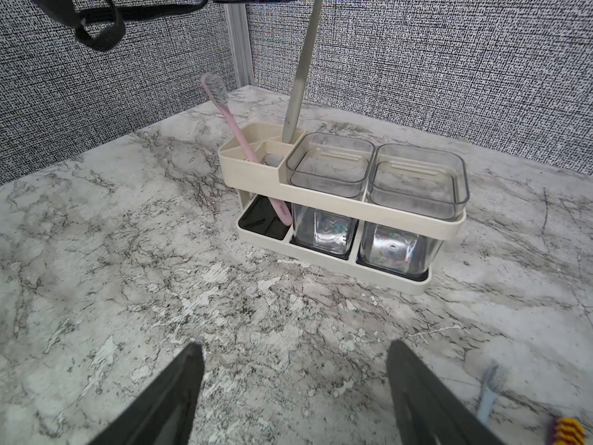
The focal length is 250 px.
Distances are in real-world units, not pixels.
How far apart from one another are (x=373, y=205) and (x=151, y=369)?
0.769 ft

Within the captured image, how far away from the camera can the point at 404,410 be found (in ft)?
0.280

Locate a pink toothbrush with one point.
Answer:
(226, 112)

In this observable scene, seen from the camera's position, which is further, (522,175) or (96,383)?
(522,175)

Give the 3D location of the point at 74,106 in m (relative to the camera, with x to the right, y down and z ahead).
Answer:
(-0.448, -0.219, 0.494)

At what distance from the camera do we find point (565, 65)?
1.180 feet

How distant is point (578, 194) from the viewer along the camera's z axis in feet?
1.218

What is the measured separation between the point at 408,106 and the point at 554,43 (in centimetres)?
21.5

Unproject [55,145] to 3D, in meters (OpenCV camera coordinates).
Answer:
(-0.488, -0.146, 0.496)

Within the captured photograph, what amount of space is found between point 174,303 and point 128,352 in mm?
53

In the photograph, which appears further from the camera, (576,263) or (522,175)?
(522,175)

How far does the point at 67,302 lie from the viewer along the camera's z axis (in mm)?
269

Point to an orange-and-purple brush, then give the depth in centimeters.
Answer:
[567, 430], 17.2 centimeters

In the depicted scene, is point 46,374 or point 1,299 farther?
point 1,299

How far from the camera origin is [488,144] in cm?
46.0

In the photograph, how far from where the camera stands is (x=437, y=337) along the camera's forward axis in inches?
9.10

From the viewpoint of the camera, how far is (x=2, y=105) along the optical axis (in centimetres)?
42.4

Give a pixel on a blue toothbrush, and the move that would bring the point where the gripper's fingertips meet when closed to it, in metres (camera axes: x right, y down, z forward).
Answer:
[490, 389], offset (0.152, 0.073, 0.102)

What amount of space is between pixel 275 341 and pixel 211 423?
73 millimetres

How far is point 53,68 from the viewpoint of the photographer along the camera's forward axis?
17.75 inches

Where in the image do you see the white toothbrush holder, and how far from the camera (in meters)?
(334, 200), 0.220 meters
